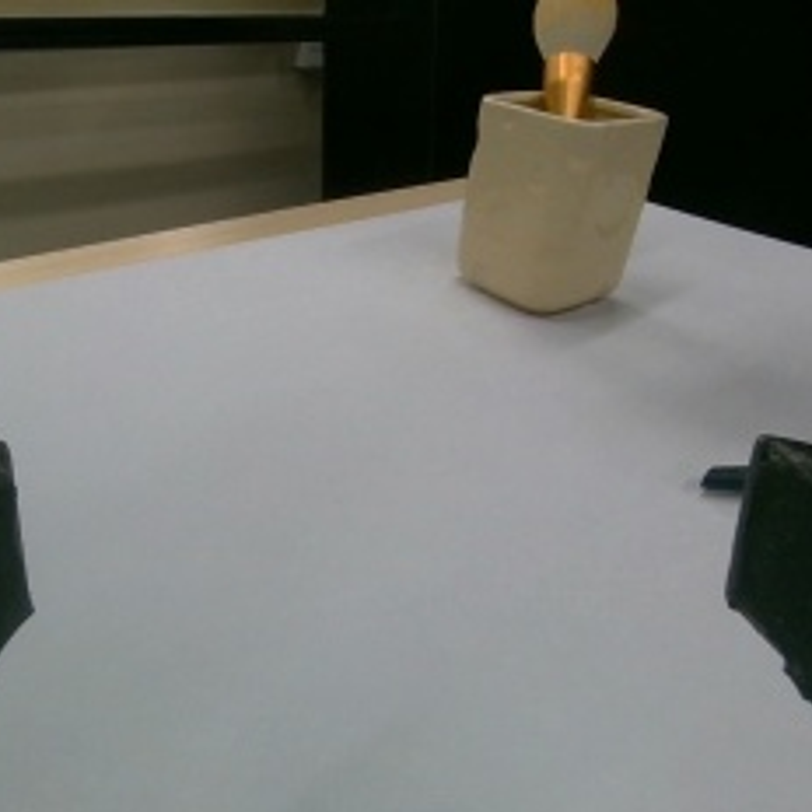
The width of the cup is 9.8 cm.
The camera is separated from the cup by 40.0 cm.
